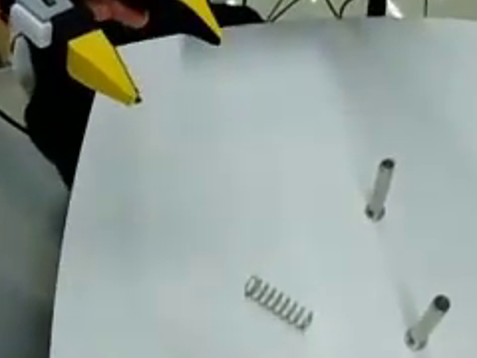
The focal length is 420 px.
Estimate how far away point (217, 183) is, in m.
0.359
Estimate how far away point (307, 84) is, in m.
0.441
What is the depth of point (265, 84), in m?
0.444
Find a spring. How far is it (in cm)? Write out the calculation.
Location: (265, 293)
Endpoints: (246, 282), (309, 324)
Size in pixels = √((309 − 246)² + (324 − 282)²) = 76 px
Actual size ≈ 5.3 cm
Distance from the camera = focal length × actual size / size in pixels = 420 × 5.3 / 76 = 29.3 cm
